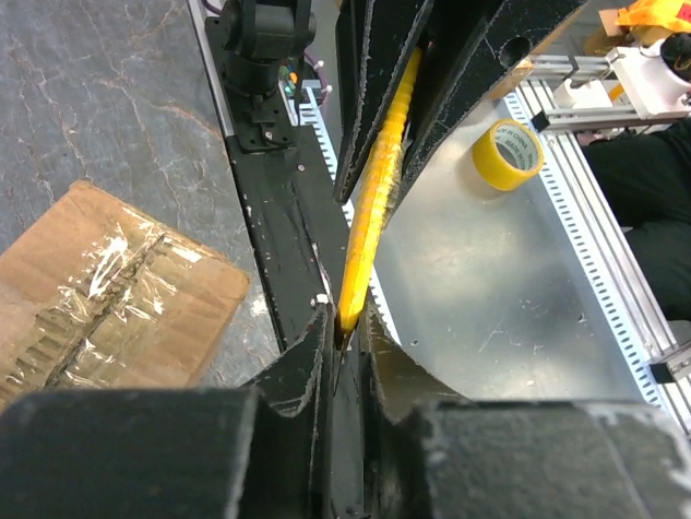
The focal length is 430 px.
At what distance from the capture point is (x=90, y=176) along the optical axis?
1.437 feet

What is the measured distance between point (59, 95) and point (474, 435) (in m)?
0.560

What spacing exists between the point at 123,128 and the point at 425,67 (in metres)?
0.422

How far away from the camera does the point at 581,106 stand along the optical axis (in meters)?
0.768

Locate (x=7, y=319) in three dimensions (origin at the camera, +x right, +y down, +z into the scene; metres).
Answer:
(-0.150, 0.027, 0.190)

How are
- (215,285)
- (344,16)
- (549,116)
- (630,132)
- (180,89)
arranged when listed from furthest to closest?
(630,132), (549,116), (180,89), (215,285), (344,16)

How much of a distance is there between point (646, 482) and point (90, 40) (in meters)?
0.618

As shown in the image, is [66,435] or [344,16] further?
[344,16]

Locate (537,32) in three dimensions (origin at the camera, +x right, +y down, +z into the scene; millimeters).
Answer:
(55, -65, 120)

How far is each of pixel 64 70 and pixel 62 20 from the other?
0.070 m

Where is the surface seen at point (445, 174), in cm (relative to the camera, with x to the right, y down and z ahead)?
(14.3, -12.1, 60.7)

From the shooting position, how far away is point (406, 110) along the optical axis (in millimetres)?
149

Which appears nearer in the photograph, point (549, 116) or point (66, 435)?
point (66, 435)

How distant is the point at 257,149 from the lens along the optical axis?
0.506 meters

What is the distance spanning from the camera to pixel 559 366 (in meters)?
0.557

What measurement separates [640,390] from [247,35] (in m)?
0.673

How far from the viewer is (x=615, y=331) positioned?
61.3 centimetres

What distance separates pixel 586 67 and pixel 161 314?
886mm

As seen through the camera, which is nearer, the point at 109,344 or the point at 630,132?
the point at 109,344

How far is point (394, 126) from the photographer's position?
0.146m

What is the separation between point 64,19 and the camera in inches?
19.28

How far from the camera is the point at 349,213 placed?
0.527m

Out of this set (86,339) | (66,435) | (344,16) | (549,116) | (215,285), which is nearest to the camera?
(66,435)
